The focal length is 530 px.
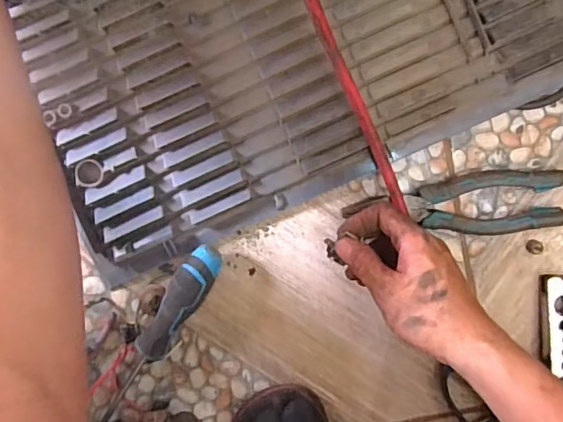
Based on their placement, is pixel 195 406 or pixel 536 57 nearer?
pixel 536 57

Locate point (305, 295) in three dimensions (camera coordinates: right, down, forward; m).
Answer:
(0.022, 0.076, 0.506)

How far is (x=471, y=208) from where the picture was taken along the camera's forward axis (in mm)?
490

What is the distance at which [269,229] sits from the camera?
49.4 centimetres

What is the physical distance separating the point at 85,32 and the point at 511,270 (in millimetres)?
443

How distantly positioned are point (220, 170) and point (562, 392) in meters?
0.30

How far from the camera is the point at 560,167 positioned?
483 millimetres

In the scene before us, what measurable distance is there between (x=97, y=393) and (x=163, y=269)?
132 millimetres

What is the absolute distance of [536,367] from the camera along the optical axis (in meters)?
0.36

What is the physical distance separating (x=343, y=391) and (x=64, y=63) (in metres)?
0.39

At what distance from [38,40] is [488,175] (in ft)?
1.36

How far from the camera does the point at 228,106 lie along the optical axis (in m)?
0.46

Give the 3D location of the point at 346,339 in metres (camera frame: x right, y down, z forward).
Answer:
(0.062, 0.118, 0.514)

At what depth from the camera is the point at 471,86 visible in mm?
451

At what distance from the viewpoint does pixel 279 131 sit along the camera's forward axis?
1.505 ft

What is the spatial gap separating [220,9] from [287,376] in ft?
1.13

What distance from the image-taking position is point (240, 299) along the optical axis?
0.51 m

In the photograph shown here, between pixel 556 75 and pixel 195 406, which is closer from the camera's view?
pixel 556 75

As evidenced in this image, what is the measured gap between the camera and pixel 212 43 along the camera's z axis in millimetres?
447

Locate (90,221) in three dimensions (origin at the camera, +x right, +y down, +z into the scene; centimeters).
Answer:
(-17.0, 0.6, 48.0)

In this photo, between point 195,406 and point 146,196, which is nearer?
point 146,196
